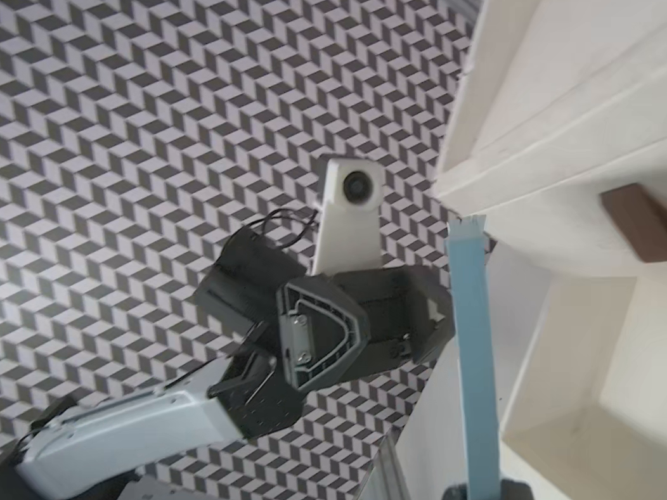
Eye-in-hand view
<question>Range to the spot at pixel 199,346?</question>
<answer>73.5cm</answer>
<question>Tell me how far into the scene the spot at pixel 657,238 sits, measured from the camera.</question>
<answer>12.7cm</answer>
<question>From the camera's viewpoint, is the spot at pixel 337,82 closer in than the paper @ 472,333? (yes/no)</question>
<answer>No</answer>
<question>Tell me if the spot at pixel 339,146 is beyond 60cm from the camera. (yes/no)</question>
<answer>Yes</answer>
